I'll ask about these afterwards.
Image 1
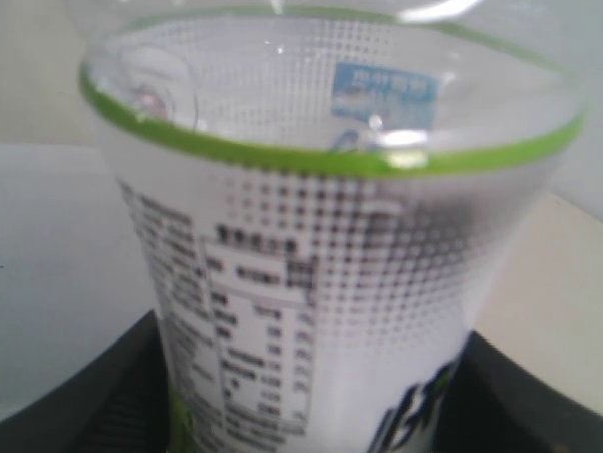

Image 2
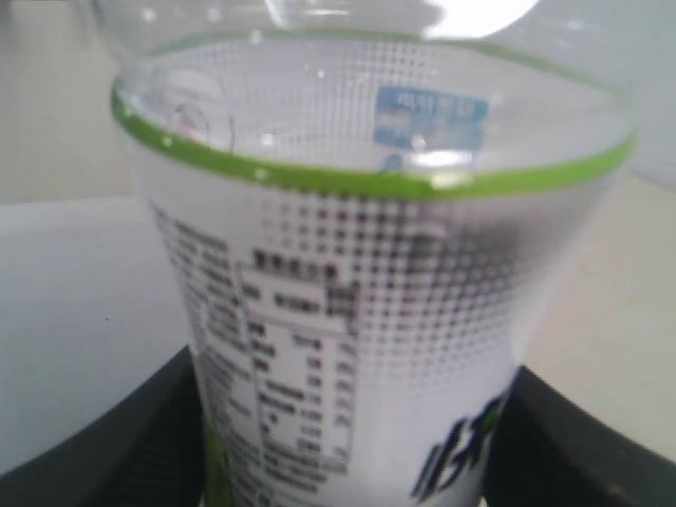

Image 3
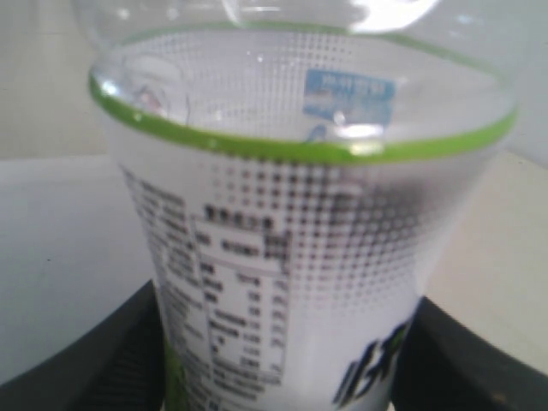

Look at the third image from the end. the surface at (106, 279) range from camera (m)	0.23
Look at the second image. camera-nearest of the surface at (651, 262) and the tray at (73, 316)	tray at (73, 316)
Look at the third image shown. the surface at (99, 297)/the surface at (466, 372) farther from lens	surface at (99, 297)
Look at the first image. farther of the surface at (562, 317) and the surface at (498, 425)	surface at (562, 317)
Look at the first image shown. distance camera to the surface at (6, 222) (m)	0.25
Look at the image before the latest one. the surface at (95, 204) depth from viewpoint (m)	0.33
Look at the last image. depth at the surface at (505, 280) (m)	0.25
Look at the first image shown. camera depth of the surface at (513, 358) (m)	0.24
